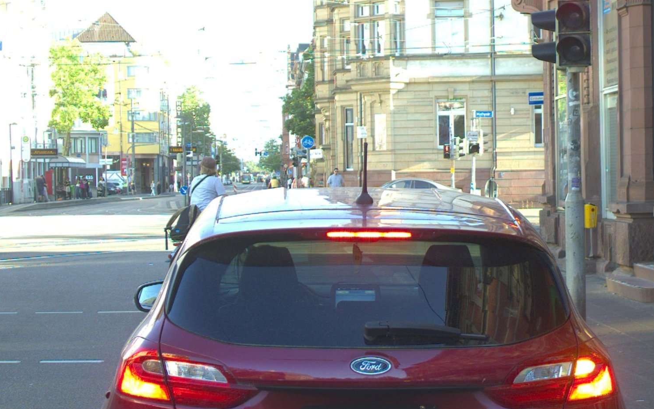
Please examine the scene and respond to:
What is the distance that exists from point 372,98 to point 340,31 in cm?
1086

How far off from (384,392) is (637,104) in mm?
14075

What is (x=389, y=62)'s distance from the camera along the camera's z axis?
62.8 meters

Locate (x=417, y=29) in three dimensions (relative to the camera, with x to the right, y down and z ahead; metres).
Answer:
(3.76, -7.23, 62.62)

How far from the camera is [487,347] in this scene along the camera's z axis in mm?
4258

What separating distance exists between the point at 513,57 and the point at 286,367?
193 ft

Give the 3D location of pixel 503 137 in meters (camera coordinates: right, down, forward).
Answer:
(7.33, -2.77, 62.43)

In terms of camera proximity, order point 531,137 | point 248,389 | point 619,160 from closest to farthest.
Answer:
1. point 248,389
2. point 619,160
3. point 531,137

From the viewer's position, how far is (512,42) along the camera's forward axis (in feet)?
204

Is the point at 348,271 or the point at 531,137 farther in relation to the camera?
the point at 531,137

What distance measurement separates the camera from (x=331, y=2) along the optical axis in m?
78.2

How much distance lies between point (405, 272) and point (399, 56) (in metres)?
58.1

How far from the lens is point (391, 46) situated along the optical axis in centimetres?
6302

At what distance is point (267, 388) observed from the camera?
166 inches

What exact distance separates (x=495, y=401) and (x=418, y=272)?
0.46 metres

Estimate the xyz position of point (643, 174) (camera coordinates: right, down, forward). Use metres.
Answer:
(3.69, -0.35, 17.51)

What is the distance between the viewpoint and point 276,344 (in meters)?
4.34

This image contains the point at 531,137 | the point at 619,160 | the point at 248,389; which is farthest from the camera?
the point at 531,137

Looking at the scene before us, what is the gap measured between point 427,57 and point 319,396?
2321 inches

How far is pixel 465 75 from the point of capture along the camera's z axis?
6251 centimetres

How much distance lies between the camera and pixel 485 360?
13.8 ft

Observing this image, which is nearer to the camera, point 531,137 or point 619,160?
point 619,160
